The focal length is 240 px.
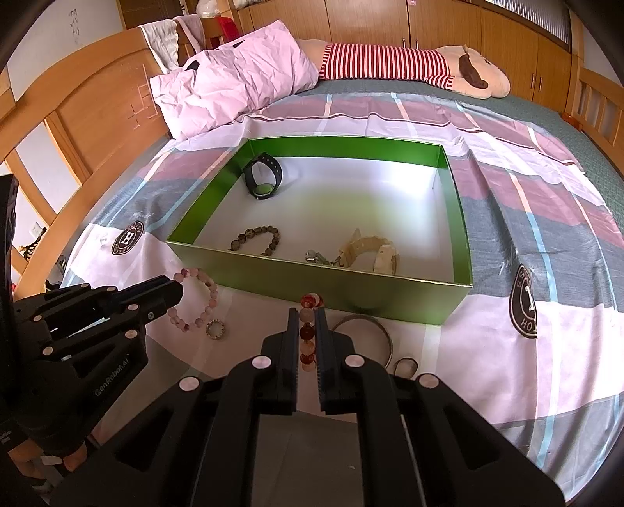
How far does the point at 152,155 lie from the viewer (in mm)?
603

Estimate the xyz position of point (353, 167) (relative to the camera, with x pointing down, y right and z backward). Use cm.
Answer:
(-12.0, 6.3, -31.4)

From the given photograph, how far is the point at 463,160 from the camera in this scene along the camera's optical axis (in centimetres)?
33.3

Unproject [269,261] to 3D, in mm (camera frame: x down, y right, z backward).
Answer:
(5, -29, -180)

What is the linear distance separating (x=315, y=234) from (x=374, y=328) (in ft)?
0.429

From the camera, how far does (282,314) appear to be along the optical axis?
226 mm

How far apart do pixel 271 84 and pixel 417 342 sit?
752mm

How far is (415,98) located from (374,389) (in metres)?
0.744

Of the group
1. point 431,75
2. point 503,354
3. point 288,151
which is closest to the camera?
point 503,354

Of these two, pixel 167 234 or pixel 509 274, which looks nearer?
pixel 509 274

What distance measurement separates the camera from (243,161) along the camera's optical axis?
1.058ft

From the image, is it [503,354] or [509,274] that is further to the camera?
[509,274]

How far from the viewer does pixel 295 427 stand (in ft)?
0.525

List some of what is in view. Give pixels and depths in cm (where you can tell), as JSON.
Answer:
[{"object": "pink bead bracelet", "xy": [195, 298]}, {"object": "striped plush toy", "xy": [394, 62], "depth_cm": 66.9}, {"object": "small beaded ring", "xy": [215, 330]}, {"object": "small metal clasp", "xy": [318, 256], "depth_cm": 25.3}, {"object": "silver bangle", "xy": [371, 332]}, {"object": "small dark ring", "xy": [406, 366]}]

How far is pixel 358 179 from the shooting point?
1.068 feet

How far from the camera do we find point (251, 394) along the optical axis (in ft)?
0.210

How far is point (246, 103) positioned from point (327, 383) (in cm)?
72.3

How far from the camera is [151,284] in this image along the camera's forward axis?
0.463ft
